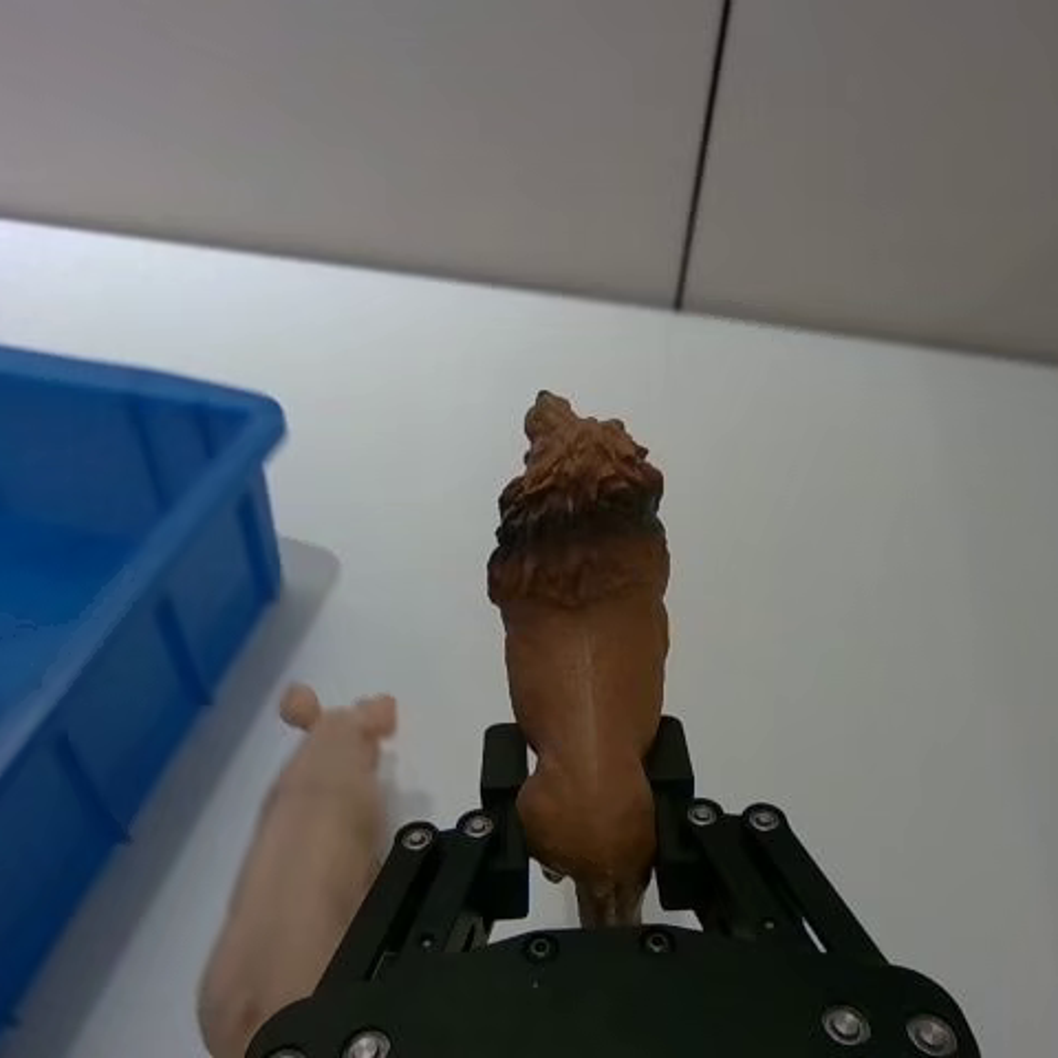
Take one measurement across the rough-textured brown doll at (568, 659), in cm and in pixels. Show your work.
Real size ~ 2.9 cm
Edges: (505, 659), (664, 659)
Size in pixels = 664 - 505 = 159 px
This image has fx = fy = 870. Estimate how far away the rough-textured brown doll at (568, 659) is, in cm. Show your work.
Depth = focal length * real size / size in pixels = 870 * 2.9 / 159 = 15.9 cm
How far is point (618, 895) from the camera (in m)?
0.148
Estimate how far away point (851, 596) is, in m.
0.331
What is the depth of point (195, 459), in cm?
29.1
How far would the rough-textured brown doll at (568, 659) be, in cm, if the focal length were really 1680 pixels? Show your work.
Depth = focal length * real size / size in pixels = 1680 * 2.9 / 159 = 30.6 cm
